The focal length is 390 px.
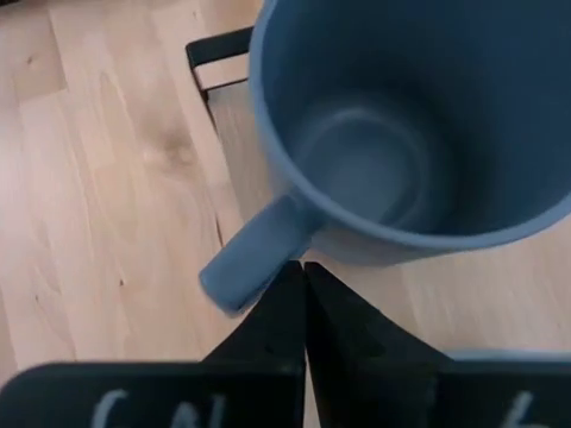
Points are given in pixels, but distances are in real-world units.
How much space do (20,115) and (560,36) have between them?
396 millimetres

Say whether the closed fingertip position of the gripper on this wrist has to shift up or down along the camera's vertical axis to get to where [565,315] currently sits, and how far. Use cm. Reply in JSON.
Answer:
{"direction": "down", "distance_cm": 2.5}

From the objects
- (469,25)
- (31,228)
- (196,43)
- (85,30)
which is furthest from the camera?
(85,30)

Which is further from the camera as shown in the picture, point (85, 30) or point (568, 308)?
point (85, 30)

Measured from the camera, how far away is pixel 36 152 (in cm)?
33.4

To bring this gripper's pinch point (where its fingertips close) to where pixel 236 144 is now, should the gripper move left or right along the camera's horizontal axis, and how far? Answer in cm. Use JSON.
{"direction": "left", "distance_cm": 3.0}

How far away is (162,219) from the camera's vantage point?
32.2cm

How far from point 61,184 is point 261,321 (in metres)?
0.323

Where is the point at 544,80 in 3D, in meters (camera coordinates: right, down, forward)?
(0.070, -0.036, 0.107)

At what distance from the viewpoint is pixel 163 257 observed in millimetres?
315

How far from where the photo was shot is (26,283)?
31.0 centimetres

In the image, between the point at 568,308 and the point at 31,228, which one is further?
the point at 31,228

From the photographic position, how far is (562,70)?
10.2 cm

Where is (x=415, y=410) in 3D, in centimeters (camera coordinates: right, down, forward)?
(1.5, 2.2, 4.4)

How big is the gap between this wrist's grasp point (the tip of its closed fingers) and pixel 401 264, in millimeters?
75

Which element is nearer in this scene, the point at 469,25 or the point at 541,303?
the point at 469,25

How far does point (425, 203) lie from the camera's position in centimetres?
16.6

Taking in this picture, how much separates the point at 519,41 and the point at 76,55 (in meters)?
0.372

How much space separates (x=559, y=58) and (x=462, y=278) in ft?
0.313

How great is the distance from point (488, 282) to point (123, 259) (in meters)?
0.264

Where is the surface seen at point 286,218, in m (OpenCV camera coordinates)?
(0.000, 0.001, 0.099)

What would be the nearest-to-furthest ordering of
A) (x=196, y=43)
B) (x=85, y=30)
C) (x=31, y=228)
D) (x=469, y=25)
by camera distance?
(x=469, y=25) → (x=196, y=43) → (x=31, y=228) → (x=85, y=30)

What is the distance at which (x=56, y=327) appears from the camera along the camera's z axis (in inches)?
11.91

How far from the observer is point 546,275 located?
170 mm

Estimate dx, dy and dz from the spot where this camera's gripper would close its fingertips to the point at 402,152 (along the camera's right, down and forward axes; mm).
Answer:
(44, -45, 62)

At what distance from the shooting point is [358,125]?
172 mm

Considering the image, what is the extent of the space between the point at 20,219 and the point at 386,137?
0.311 metres
